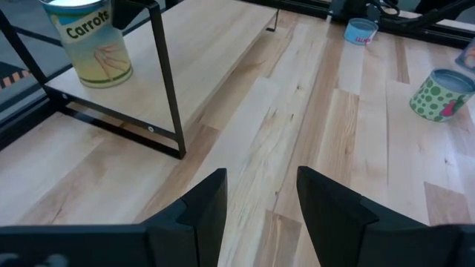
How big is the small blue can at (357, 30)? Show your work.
True span ≈ 5.9 cm
Opposite edges: (347, 26), (373, 36)
Span in the image = √((373 − 347)² + (36 − 26)²) = 28 px
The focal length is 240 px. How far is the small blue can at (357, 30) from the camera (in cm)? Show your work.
Distance from the camera = focal length × true span / span in the image = 240 × 5.9 / 28 = 50.6 cm
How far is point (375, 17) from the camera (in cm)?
57.7
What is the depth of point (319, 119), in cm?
36.6
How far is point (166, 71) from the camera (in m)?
0.20
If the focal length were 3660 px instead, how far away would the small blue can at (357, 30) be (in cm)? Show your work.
Distance from the camera = focal length × true span / span in the image = 3660 × 5.9 / 28 = 771.2 cm
